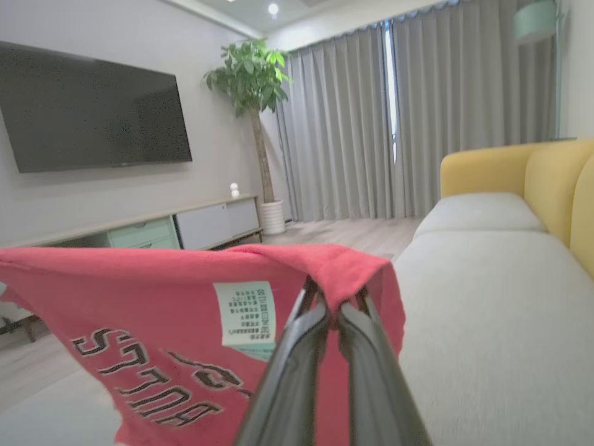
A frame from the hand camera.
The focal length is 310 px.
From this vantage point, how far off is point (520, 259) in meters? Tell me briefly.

Approximately 0.78 m.

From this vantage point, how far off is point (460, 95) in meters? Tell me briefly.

Approximately 2.92 m.

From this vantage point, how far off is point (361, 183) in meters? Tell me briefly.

Approximately 3.64 m.

